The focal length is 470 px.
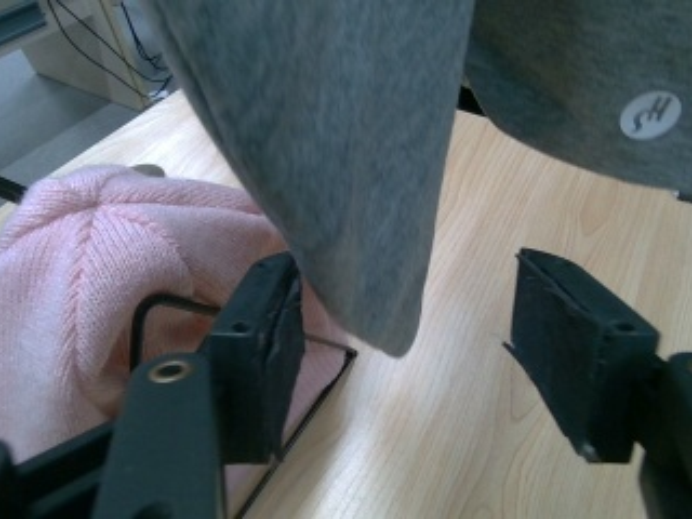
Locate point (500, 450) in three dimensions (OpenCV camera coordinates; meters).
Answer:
(0.091, 0.112, 0.271)

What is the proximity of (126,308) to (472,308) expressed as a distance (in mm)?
258

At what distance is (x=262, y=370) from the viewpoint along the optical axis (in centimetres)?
7.3

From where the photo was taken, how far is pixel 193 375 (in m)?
0.067

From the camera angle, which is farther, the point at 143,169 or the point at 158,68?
the point at 158,68

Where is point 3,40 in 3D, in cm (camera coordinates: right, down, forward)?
(-85.9, -55.1, 119.6)

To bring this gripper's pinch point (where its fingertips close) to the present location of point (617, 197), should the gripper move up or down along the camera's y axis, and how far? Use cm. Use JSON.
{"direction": "up", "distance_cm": 6.1}

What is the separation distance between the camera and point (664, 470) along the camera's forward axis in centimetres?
6.6

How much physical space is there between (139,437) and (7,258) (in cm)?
9.4

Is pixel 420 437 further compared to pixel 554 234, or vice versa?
pixel 554 234

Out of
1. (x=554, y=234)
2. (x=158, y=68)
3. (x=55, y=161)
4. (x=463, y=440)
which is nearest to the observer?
(x=463, y=440)

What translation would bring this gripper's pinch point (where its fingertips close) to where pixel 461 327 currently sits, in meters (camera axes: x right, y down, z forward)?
(0.068, 0.040, 0.213)

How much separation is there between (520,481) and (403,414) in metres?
0.075

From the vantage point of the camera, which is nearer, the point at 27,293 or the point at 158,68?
the point at 27,293

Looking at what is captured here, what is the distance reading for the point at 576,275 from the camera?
0.089m

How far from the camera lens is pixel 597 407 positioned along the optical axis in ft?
0.241

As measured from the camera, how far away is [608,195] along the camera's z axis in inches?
15.90

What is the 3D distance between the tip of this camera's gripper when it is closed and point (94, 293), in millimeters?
78

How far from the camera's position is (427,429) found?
282 mm

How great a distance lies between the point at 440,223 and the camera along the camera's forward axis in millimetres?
391

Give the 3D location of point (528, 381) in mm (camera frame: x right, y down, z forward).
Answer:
(118, 79, 298)

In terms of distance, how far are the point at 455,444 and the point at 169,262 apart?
21.2cm

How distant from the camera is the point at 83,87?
1660 mm

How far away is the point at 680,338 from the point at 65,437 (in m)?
0.355

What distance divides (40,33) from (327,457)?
4.775ft

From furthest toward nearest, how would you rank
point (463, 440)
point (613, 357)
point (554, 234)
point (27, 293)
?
1. point (554, 234)
2. point (463, 440)
3. point (27, 293)
4. point (613, 357)

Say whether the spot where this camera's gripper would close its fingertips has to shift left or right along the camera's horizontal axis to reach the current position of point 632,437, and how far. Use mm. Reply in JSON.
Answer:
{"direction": "right", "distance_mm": 33}
